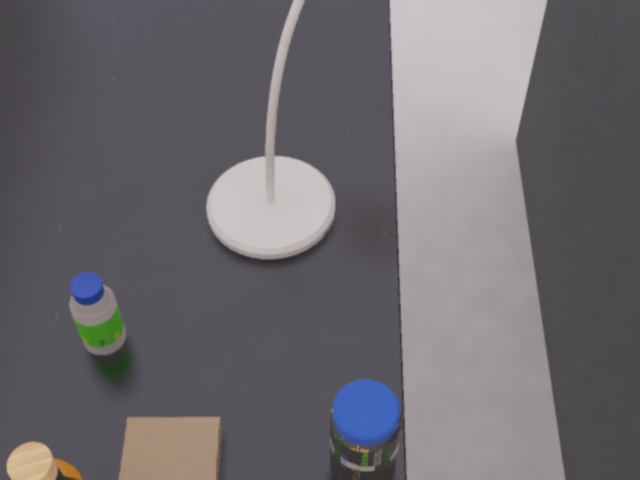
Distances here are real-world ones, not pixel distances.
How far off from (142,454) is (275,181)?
14.07 inches

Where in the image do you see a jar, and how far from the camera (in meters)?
[364,432], 0.765 meters

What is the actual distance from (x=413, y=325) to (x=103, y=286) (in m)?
1.089

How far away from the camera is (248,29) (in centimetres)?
126.0

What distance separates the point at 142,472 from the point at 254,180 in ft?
1.210

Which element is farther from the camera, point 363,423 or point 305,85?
point 305,85

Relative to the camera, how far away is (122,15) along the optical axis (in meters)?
1.281

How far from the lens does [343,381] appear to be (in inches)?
36.44

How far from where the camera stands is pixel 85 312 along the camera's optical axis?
892mm

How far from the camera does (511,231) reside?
6.725 ft

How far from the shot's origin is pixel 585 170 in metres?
1.581

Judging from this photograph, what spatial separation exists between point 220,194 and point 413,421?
867mm

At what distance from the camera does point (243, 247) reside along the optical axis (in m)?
1.011

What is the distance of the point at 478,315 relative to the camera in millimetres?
1915

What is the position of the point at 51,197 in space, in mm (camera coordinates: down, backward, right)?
(-49, -1078, -312)

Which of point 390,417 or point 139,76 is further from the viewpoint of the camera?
point 139,76

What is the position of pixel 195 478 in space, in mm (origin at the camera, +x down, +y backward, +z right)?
(215, -839, -112)

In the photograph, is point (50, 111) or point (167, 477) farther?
point (50, 111)
